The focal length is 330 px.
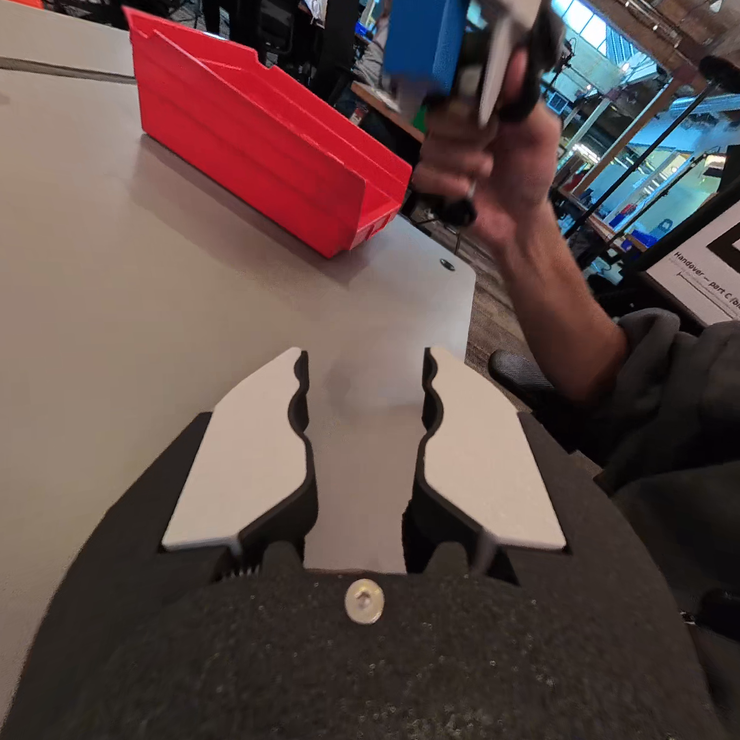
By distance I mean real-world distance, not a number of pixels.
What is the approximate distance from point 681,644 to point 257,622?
62mm

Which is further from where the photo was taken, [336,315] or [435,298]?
[435,298]

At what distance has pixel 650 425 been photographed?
32.3cm

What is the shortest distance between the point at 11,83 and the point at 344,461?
0.496 meters

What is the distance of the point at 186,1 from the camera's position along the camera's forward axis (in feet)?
10.685

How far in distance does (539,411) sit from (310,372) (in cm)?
32.5

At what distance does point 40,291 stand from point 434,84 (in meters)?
0.262

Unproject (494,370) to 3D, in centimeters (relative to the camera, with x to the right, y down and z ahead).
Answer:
(16.7, 0.0, 43.7)

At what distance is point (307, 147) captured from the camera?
1.075 feet

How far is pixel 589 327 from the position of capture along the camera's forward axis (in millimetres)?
335

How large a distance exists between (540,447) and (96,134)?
1.611 feet

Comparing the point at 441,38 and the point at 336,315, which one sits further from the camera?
the point at 336,315

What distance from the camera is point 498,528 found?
6.2cm

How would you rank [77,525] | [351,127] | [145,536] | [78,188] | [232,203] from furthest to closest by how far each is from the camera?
[351,127] → [232,203] → [78,188] → [77,525] → [145,536]

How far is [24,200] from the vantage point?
0.245 metres

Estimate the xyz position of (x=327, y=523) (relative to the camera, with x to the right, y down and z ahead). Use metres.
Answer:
(-0.026, 0.095, 0.199)

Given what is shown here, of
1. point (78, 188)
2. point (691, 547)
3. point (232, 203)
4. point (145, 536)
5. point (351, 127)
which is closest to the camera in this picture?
point (145, 536)

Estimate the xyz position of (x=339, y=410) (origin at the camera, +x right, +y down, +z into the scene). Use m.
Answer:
(-0.025, 0.033, 0.261)

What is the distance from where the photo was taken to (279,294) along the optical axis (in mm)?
319

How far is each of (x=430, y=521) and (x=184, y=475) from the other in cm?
5.6

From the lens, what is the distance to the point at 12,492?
0.466ft

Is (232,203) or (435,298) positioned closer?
(232,203)

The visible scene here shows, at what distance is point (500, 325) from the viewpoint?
7.908 ft
